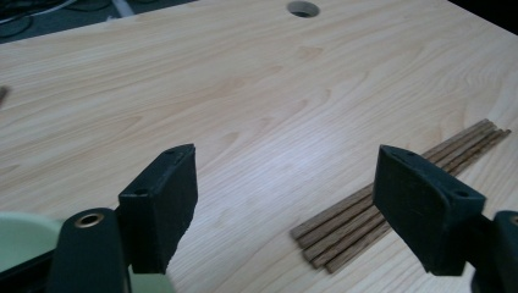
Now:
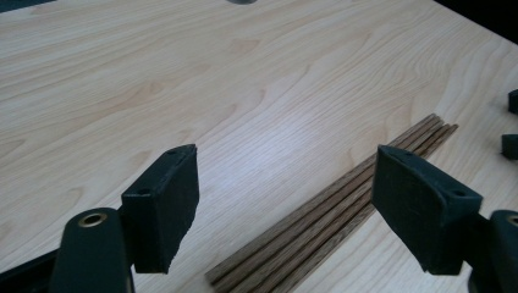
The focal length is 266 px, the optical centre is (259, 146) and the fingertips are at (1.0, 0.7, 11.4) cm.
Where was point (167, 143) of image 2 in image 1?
[252, 127]
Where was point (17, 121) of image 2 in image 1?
[134, 102]
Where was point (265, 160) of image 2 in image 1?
[334, 147]
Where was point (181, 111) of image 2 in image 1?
[261, 103]
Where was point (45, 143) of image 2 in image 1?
[156, 120]
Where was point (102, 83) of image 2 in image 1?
[195, 77]
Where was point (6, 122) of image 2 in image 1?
[126, 103]
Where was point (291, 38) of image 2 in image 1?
[351, 47]
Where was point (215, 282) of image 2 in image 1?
[300, 237]
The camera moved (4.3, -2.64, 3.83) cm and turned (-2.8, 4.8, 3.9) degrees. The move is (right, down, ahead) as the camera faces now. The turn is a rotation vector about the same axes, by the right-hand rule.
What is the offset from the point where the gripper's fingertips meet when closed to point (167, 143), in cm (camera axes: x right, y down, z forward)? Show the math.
In image 1: (252, 127)
Lens distortion: small
Without the rotation = (252, 127) rotated by (2.8, -4.8, -3.9) degrees = (228, 115)
Disparity in x = 228 - 167 = 61 px
Pixels from centre = 228 - 259 = -31 px
Depth = (focal length · move right - pixels from centre · move ahead) / disparity = (266 · 4.3 - (-31) · 3.83) / 61 = (1143.8 - (-118.73)) / 61 = 1262.53 / 61 = 20.7 cm
Right of the camera = (x - centre x) · depth / focal length = (167 - 259) · 20.7 / 266 = -7.2 cm
Down from the camera = (y - centre y) · depth / focal length = (143 - 146) · 20.7 / 266 = -0.2 cm
Offset = (right, down, depth) - fingertips = (-7.2, -0.2, 20.7) - (1.0, 0.7, 11.4) = (-8.2, -0.9, 9.3) cm
Between the fingers? no
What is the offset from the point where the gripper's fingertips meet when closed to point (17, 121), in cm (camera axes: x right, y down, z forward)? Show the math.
In image 1: (134, 102)
Lens distortion: small
Without the rotation = (134, 102) rotated by (2.8, -4.8, -3.9) degrees = (101, 96)
Disparity in x = 101 - 17 = 84 px
Pixels from centre = 101 - 259 = -158 px
Depth = (focal length · move right - pixels from centre · move ahead) / disparity = (266 · 4.3 - (-158) · 3.83) / 84 = (1143.8 - (-605.14)) / 84 = 1748.94 / 84 = 20.8 cm
Right of the camera ≈ -19.1 cm
Down from the camera ≈ -2.0 cm
Offset = (right, down, depth) - fingertips = (-19.1, -2.0, 20.8) - (1.0, 0.7, 11.4) = (-20.1, -2.7, 9.4) cm
Between the fingers? no
